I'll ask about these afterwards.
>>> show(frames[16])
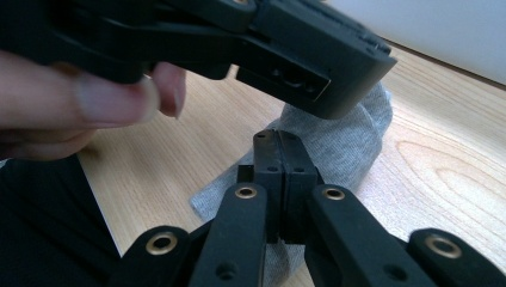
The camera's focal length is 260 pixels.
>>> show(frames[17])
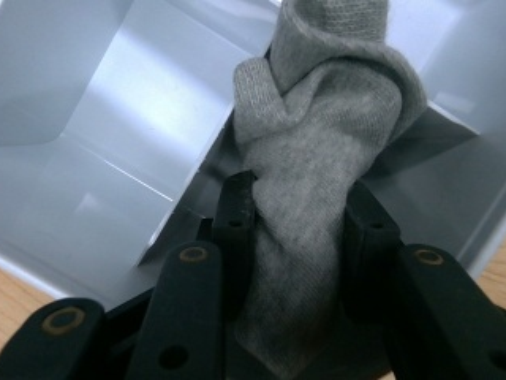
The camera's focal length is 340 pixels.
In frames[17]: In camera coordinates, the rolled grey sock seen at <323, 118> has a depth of 3.3 inches.
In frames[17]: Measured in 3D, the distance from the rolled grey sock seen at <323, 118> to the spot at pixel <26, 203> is 3.1 inches.
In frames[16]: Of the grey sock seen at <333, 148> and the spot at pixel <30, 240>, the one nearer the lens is the grey sock seen at <333, 148>.
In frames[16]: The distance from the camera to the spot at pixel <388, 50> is 2.7 inches.
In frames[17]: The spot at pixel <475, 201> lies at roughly 3.0 inches from the camera.
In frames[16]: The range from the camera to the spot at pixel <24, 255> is 6.5 inches.
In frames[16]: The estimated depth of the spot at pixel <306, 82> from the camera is 2.6 inches.
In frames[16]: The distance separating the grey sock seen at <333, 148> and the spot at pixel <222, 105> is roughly 3.1 inches.
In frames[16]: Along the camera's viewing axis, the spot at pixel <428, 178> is 4.8 inches out.
